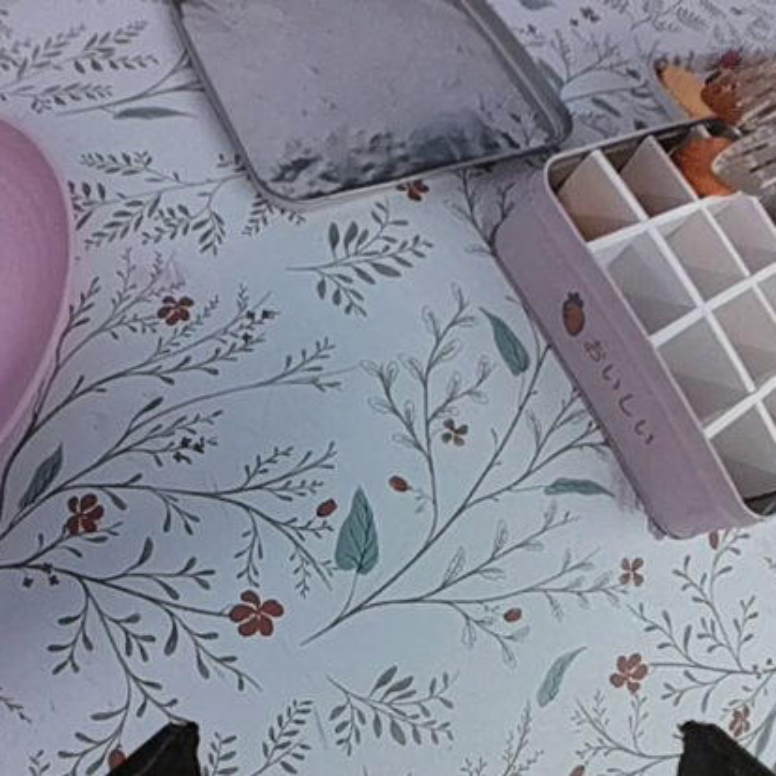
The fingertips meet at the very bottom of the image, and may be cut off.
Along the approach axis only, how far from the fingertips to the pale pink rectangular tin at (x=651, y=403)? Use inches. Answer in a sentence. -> The gripper's remaining advance to be level with the pale pink rectangular tin at (x=651, y=403) is 6.7in.
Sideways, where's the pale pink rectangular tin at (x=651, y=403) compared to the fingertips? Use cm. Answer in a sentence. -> Seen from the wrist camera, the pale pink rectangular tin at (x=651, y=403) is offset from the fingertips by 8.6cm right.
